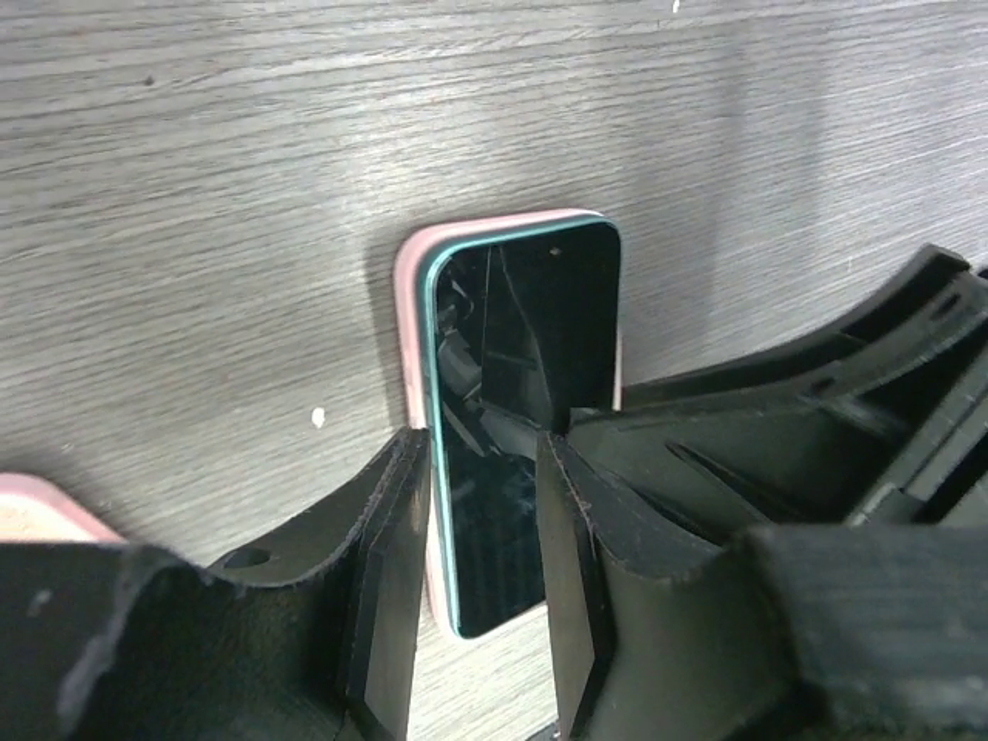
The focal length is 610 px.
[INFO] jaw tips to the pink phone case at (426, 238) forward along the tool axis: 6 cm
